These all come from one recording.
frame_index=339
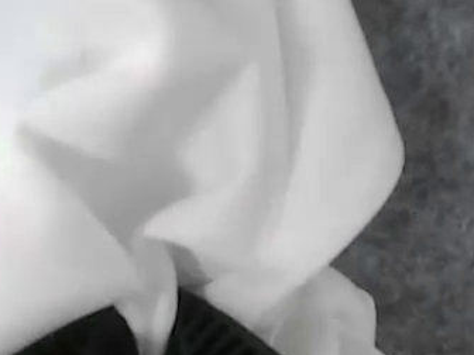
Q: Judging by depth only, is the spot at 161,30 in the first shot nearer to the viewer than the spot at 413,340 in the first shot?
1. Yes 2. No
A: 1. Yes
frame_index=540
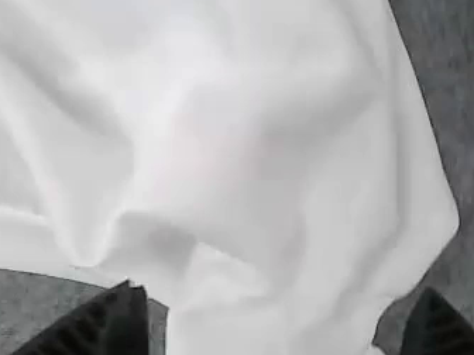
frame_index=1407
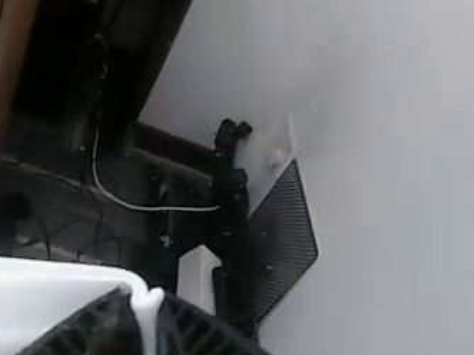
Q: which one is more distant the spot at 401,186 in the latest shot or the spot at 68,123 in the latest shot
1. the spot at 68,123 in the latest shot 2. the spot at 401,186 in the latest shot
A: 1. the spot at 68,123 in the latest shot
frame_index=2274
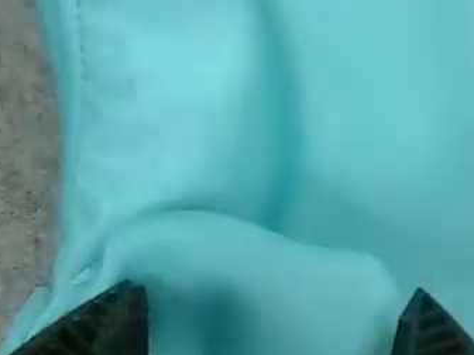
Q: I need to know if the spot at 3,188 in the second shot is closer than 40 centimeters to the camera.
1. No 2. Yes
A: 2. Yes
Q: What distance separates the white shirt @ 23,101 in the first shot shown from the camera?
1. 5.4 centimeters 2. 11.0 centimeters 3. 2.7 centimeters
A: 2. 11.0 centimeters
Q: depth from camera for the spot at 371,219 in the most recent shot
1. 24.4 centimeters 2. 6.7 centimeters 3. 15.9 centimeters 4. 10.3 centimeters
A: 3. 15.9 centimeters
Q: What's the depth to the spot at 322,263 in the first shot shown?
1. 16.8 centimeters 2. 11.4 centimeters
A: 2. 11.4 centimeters
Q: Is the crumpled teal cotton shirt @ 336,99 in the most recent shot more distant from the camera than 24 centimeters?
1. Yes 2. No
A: 2. No
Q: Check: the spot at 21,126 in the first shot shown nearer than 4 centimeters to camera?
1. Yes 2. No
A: 2. No
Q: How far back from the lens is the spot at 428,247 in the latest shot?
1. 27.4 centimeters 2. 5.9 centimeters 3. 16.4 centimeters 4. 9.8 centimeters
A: 3. 16.4 centimeters
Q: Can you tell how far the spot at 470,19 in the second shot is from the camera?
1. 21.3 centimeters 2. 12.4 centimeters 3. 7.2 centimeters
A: 1. 21.3 centimeters
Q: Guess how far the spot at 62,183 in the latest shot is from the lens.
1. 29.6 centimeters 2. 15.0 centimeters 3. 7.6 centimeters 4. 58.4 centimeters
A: 2. 15.0 centimeters
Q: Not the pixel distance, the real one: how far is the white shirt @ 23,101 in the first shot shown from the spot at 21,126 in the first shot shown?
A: 0.4 centimeters
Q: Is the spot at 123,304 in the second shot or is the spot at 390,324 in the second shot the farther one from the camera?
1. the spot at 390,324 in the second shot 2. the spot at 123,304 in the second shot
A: 1. the spot at 390,324 in the second shot
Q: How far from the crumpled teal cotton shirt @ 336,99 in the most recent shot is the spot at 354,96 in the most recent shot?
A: 0.4 centimeters
